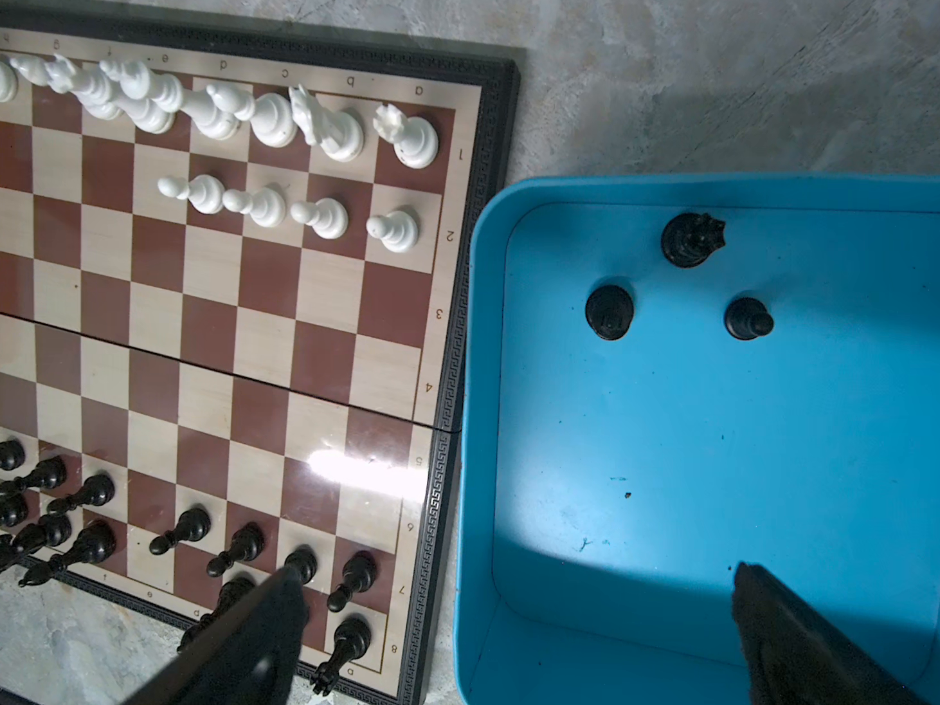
Question: If this picture were projected onto a screen, which side would the blue tray at pixel [881, 451] be on for the audience in front: left or right?
[a] left [b] right
Answer: [b]

Question: Which way should the gripper drift, right or left, to steer clear of the blue tray at pixel [881, 451]?
[a] left [b] right
Answer: [a]

Question: From the camera's view, if the gripper moved a little rightward, would the space between it and the black pawn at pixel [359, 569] get smaller or larger?
[a] larger [b] smaller
Answer: [a]

Question: Compared with the spot now at the image centre, does the board at pixel [230, 363] slip out of the picture earlier or later when the camera turns left?
[a] later [b] earlier
Answer: [a]

